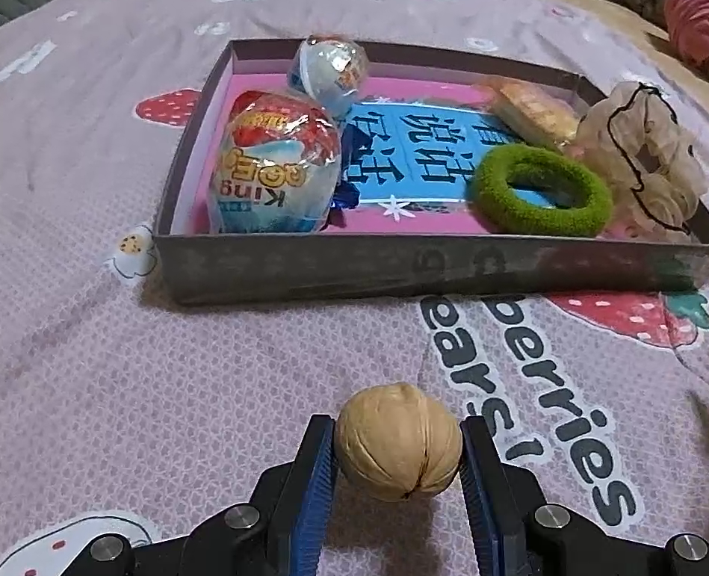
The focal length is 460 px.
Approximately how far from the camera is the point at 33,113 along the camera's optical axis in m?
0.279

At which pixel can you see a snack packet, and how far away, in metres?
(533,107), 0.287 metres

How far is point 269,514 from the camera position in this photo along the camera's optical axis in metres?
0.080

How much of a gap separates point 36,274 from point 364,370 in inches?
6.28

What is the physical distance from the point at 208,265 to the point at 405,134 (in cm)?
16.6

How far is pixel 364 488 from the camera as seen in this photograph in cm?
10.4

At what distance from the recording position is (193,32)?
38.6cm

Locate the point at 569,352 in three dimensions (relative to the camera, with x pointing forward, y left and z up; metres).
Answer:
(0.183, -0.093, -0.028)

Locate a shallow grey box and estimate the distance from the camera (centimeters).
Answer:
[431,264], 19.2 centimeters

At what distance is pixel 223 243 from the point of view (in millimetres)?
173

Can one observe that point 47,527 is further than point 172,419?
No

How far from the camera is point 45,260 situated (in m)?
0.187

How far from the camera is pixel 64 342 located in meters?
0.160

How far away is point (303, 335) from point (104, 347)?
3.23 inches

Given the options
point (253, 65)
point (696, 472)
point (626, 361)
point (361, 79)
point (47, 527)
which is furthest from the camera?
point (253, 65)

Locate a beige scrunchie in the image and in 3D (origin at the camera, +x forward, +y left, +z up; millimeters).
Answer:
(642, 148), at (235, -175, 89)

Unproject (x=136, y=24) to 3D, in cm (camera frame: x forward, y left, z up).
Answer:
(40.8, 24.7, 29.0)

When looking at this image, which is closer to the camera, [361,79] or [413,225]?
[413,225]

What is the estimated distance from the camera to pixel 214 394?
6.24 inches

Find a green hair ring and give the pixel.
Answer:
[545, 190]

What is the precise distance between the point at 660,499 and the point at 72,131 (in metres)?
0.386

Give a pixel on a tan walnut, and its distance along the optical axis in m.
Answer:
[397,441], 0.099 m
